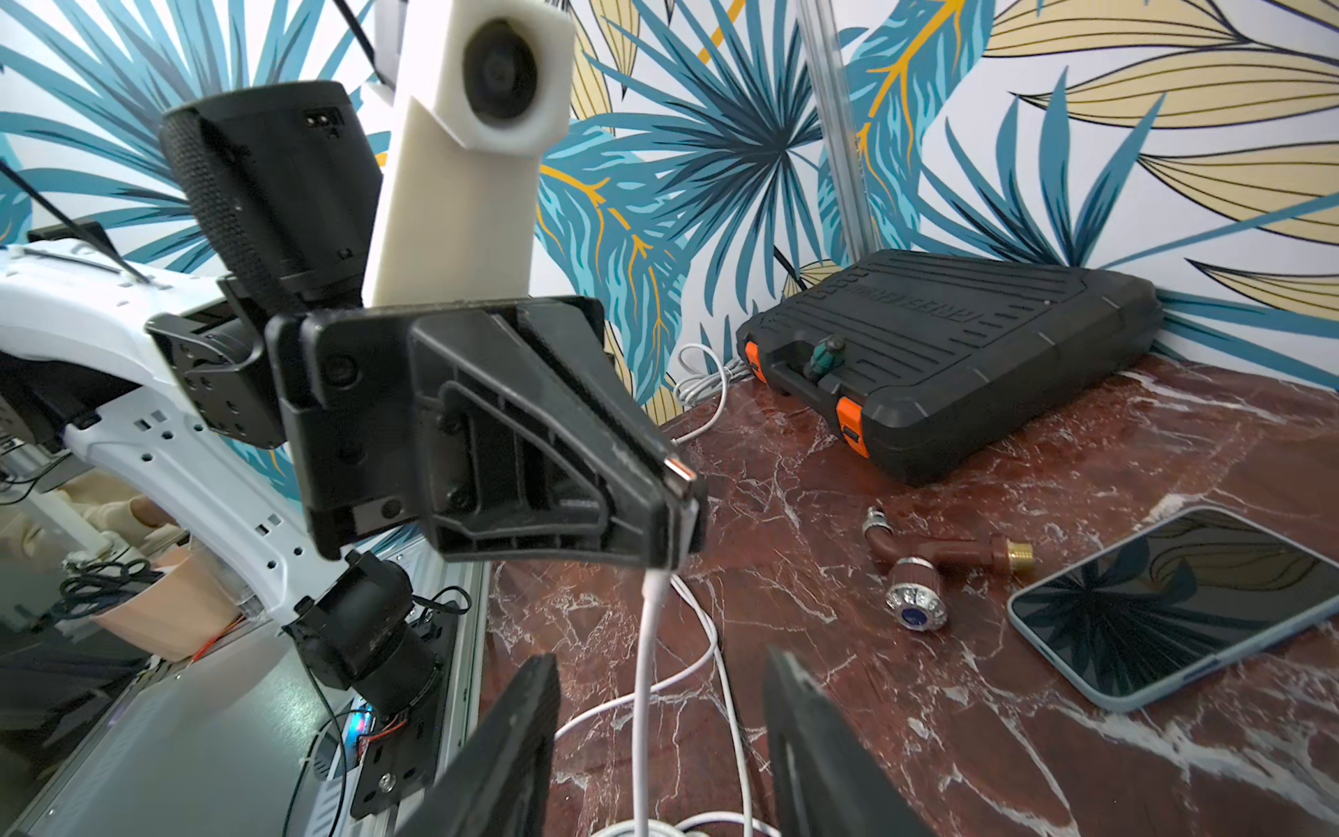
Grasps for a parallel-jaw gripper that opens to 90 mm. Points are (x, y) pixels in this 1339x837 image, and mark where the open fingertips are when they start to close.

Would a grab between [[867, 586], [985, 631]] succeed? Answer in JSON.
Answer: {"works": true}

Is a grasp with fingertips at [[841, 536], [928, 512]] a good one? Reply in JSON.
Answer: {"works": false, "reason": "off_balance"}

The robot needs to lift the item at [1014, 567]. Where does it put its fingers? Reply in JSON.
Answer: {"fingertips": [[907, 532], [916, 638]]}

